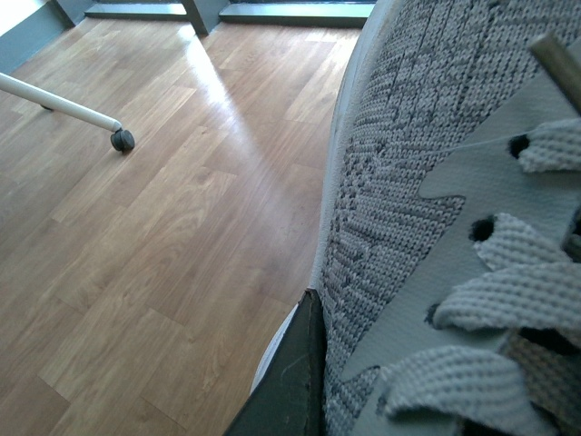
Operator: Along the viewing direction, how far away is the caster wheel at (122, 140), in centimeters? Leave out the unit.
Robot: 97.6
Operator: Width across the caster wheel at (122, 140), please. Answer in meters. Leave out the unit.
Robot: 0.058
